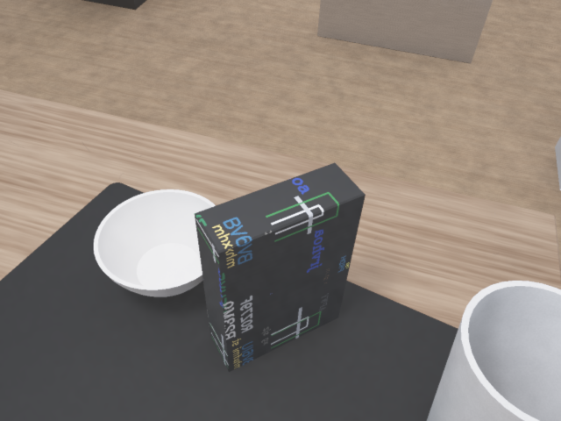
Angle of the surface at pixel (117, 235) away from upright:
27°
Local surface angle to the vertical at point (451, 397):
6°
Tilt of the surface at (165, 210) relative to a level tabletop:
63°
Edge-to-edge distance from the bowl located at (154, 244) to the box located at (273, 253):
1.7 cm
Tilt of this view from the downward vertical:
44°
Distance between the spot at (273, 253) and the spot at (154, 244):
15.1 cm
